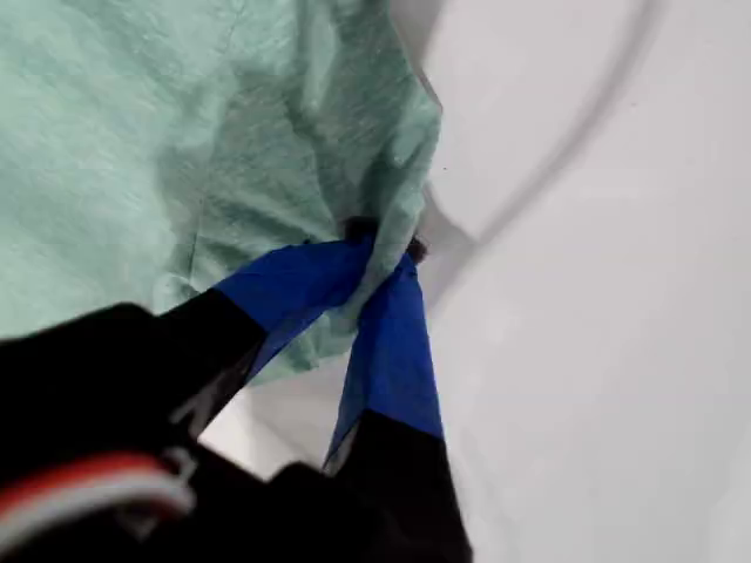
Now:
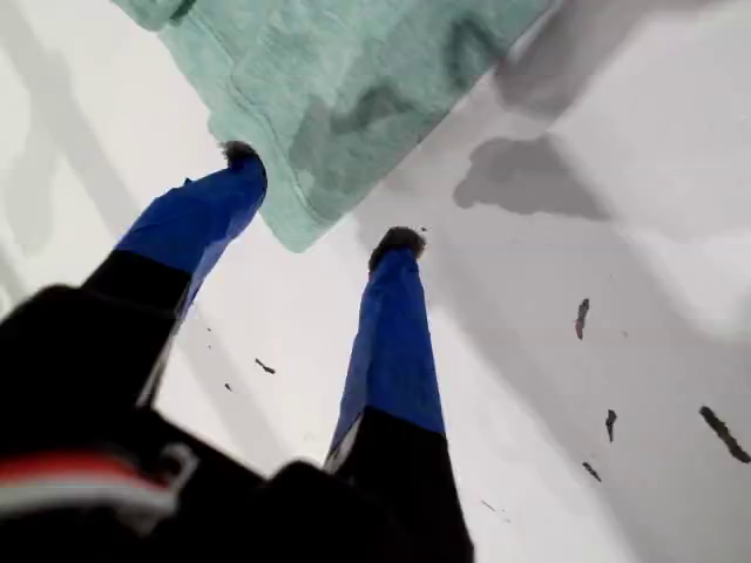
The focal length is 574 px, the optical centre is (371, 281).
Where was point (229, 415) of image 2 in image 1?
out of view
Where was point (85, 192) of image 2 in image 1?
out of view
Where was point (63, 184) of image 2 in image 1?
out of view
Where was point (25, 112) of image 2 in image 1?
out of view
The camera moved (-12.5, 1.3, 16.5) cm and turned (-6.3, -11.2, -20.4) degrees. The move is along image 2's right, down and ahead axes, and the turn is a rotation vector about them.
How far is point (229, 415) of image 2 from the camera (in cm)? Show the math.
Match in image 1: out of view, so can't triangulate
Depth ≈ 26.9 cm
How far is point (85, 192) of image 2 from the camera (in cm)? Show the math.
Match in image 1: out of view, so can't triangulate
Depth ≈ 26.5 cm
